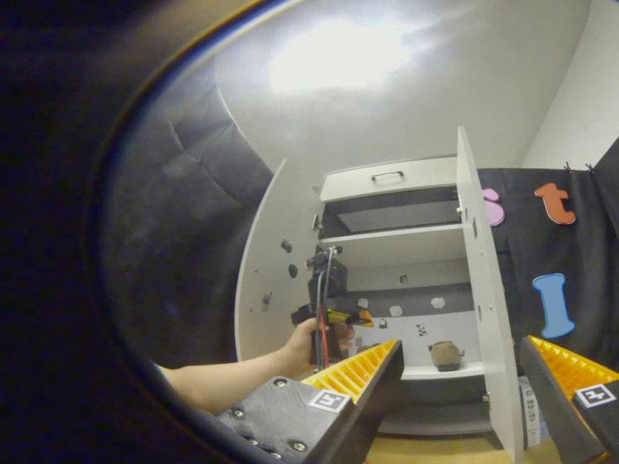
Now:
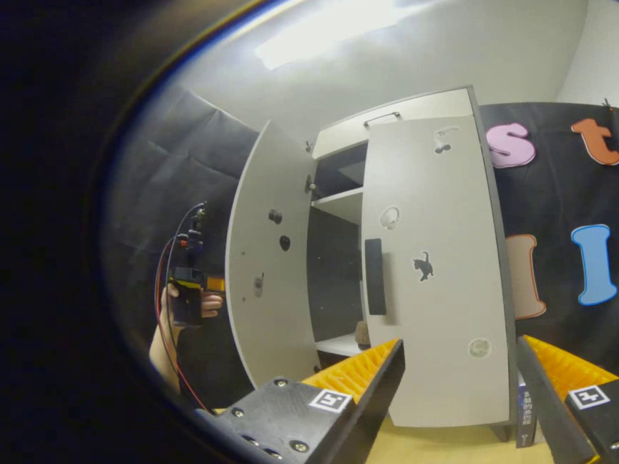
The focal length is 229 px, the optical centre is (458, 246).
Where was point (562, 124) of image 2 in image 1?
[528, 189]
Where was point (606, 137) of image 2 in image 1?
[563, 199]
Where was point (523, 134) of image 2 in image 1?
[495, 199]
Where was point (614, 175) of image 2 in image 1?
[568, 232]
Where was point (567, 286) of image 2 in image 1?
[531, 324]
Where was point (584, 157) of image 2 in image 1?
[544, 218]
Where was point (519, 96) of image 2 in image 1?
[488, 159]
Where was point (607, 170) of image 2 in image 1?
[563, 228]
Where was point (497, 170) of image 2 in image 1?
hidden
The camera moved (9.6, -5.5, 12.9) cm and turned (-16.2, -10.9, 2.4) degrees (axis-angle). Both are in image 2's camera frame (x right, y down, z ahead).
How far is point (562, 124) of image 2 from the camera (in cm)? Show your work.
Match in image 1: (528, 189)
Lens distortion: too large to triangulate
Depth by eye ≈ 80.7 cm
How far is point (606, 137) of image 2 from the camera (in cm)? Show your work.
Match in image 1: (563, 199)
Lens distortion: too large to triangulate
Depth by eye ≈ 76.0 cm
